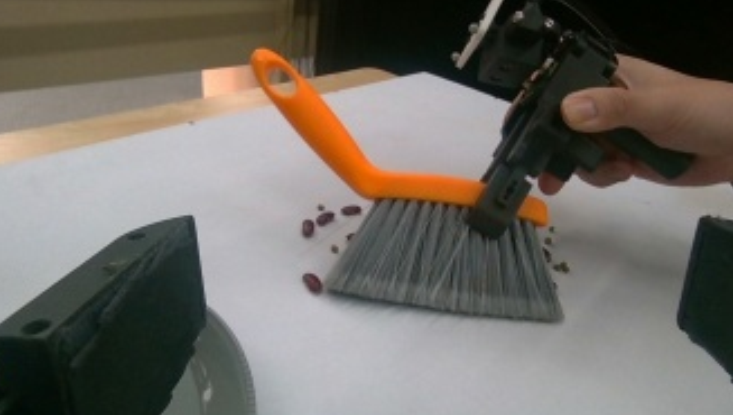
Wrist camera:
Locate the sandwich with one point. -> The camera can't see the sandwich from here.
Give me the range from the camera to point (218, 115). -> 0.537 meters
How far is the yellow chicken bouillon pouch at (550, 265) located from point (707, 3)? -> I don't see the yellow chicken bouillon pouch anywhere in the frame.
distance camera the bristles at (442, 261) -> 0.286 meters
